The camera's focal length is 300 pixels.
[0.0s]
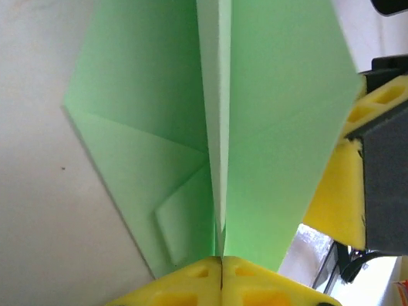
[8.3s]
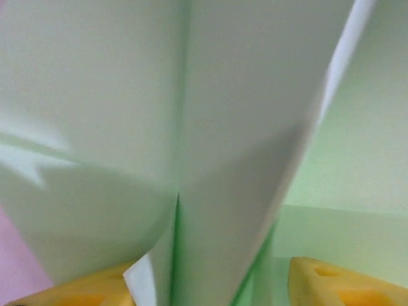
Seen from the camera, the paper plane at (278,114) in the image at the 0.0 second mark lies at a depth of 86 millimeters.
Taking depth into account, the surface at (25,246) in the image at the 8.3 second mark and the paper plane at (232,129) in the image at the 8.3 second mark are 77 millimeters apart.
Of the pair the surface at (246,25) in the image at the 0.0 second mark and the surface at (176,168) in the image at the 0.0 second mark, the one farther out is the surface at (176,168) in the image at the 0.0 second mark.
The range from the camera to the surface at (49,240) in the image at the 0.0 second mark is 75 millimeters.
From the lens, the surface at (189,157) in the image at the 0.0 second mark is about 107 millimeters away.
